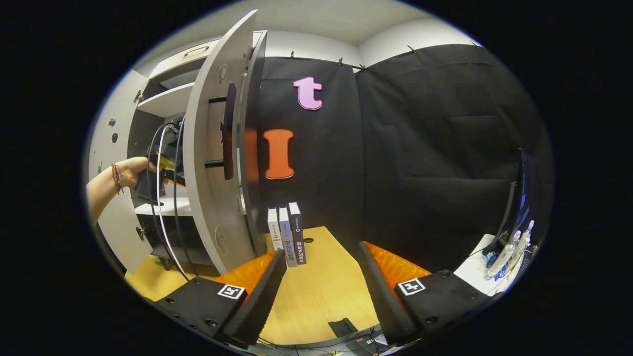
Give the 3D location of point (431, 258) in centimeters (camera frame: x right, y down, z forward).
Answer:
(67.4, 51.2, 63.9)

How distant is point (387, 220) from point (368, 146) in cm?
55.9

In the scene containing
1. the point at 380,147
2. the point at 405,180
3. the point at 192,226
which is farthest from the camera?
the point at 380,147

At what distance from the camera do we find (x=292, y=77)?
2.625 feet

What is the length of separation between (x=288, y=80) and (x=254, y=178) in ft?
2.496

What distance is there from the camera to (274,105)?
2.602 feet

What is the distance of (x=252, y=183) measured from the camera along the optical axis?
1.517 ft

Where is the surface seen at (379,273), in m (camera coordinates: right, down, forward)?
(0.043, 0.071, 0.086)

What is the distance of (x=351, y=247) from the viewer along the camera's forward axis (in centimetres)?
106.8

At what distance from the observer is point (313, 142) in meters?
0.898

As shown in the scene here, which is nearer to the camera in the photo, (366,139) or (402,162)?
(402,162)

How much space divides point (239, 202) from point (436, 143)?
91.7 cm

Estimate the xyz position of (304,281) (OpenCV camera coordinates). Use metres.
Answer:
(-0.048, 0.421, 0.483)

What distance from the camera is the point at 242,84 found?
1.086 feet

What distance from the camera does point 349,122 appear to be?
0.955 m

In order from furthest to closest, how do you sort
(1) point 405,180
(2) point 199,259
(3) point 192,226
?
(1) point 405,180 → (3) point 192,226 → (2) point 199,259

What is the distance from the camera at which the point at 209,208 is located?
0.167 meters

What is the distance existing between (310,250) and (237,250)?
0.514 meters

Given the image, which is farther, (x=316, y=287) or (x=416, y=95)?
(x=416, y=95)

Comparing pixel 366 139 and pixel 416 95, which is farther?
pixel 366 139

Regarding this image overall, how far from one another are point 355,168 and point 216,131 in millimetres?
891

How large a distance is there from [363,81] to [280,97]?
2.157ft

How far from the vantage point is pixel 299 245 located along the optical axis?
564mm
